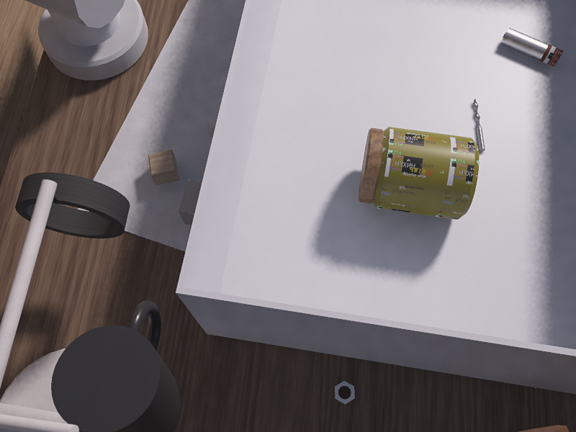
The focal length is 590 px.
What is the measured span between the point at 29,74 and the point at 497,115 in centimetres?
77.5

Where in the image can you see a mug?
(117,379)

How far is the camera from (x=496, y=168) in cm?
67.1

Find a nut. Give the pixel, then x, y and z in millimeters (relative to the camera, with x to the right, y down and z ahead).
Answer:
(349,387), at (61, 169, 578)

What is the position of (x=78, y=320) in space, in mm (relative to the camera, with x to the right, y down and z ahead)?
(-220, 110, 617)

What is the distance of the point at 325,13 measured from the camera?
0.756 meters

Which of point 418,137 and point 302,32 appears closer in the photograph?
point 418,137

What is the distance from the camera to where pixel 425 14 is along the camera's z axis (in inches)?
29.68

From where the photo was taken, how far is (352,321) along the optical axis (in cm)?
44.2

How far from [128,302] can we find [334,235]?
0.761 ft

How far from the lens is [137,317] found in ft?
1.422

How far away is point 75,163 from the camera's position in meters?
0.685

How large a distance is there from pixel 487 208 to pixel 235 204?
0.279 meters

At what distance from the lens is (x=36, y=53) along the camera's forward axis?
1.033 meters

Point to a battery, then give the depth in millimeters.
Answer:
(531,47), 710 millimeters

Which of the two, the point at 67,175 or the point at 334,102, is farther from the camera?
the point at 334,102

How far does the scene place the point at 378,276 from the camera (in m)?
0.625

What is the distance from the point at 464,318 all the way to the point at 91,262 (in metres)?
0.402

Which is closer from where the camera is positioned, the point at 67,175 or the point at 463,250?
the point at 67,175

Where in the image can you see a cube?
[163,167]

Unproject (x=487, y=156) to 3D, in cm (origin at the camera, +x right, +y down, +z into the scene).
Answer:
(22.9, -6.8, 67.7)
